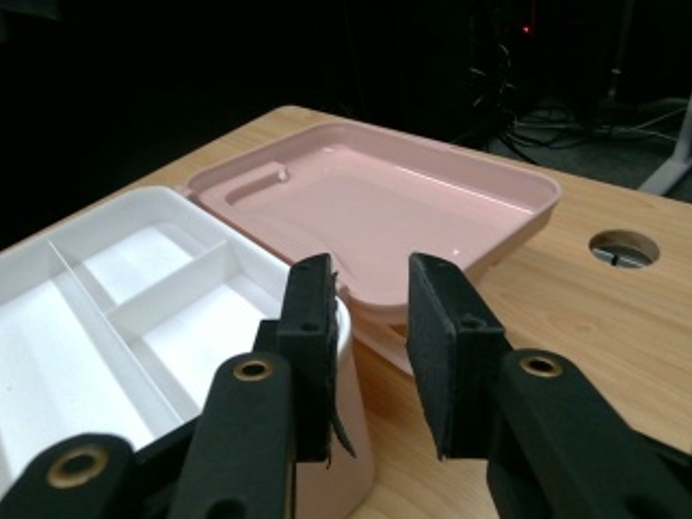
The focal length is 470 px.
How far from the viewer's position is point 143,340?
0.778 ft

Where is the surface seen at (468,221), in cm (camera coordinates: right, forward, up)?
(7.8, 30.4, 2.4)

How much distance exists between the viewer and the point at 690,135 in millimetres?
1453

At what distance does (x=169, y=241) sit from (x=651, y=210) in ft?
1.304

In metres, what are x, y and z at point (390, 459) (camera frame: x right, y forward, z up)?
(0.026, 0.279, -0.119)

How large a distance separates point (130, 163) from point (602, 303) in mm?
959

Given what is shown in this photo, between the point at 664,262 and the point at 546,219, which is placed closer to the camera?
the point at 546,219

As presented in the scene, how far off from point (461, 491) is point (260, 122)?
0.607 meters

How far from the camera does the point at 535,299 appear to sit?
1.172ft

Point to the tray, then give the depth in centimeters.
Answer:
(70, 325), 25.7 centimeters

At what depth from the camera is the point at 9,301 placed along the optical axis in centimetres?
28.1

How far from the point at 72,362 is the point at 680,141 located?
69.53 inches

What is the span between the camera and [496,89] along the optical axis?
5.911ft

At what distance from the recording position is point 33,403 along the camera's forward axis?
21.8 cm

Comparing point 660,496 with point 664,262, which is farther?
point 664,262

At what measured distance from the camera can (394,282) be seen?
26.4 cm

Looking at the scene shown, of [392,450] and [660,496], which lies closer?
[660,496]

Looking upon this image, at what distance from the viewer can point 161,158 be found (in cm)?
105.7
